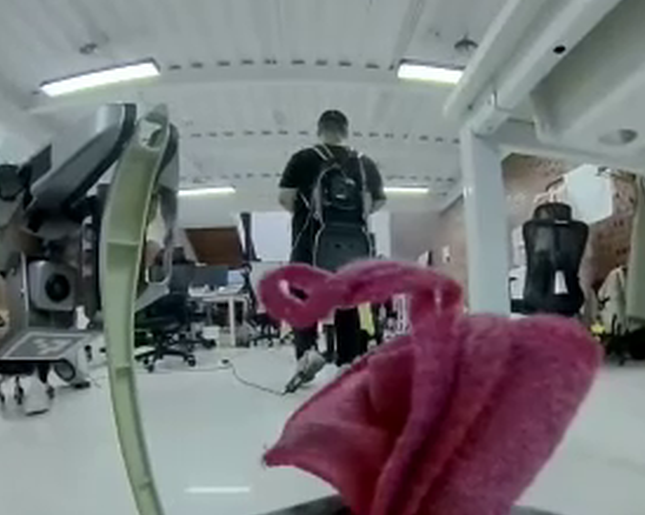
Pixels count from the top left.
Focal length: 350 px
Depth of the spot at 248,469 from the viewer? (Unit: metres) 0.891 metres.
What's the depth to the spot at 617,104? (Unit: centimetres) 28.9 centimetres.
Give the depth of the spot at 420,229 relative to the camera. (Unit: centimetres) 634.9 centimetres.
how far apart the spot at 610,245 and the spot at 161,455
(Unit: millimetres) 3377 millimetres.
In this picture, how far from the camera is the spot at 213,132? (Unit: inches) 197.0 inches.
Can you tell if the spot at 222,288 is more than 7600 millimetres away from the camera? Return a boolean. False
